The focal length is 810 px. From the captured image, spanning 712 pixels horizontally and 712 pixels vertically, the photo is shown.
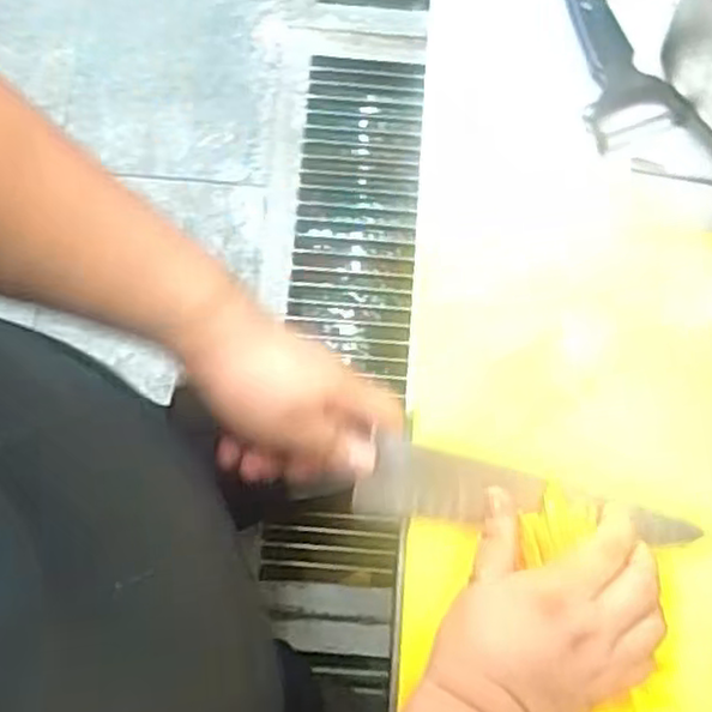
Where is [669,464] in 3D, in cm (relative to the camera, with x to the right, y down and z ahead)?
(19.8, 6.9, 49.2)

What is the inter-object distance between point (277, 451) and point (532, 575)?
162 millimetres

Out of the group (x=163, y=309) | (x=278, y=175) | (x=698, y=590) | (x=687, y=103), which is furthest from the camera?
(x=278, y=175)

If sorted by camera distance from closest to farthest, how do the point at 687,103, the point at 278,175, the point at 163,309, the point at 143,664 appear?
the point at 143,664
the point at 163,309
the point at 687,103
the point at 278,175

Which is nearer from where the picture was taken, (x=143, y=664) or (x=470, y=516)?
(x=143, y=664)

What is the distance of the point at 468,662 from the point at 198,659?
158 millimetres

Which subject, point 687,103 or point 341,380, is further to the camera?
point 687,103

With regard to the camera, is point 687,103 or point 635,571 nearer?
point 635,571

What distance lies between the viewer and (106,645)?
0.948ft

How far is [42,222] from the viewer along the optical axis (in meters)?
0.387

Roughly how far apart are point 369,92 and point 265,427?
45.13 inches

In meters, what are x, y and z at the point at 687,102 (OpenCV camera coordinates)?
(0.240, -0.184, 0.563)

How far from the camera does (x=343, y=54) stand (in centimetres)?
151.2

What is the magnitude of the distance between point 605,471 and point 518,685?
5.88 inches

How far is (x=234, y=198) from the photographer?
1.464m

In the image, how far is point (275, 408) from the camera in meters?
0.462

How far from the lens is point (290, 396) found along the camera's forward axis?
460 mm

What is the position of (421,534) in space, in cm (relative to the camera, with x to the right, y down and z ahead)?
(4.1, 10.8, 49.3)

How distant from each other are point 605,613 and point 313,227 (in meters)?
1.109

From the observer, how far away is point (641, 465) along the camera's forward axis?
1.632 ft

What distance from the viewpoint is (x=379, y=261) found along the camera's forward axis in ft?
4.698

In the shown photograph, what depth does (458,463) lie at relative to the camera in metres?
0.497

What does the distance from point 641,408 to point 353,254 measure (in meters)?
0.981
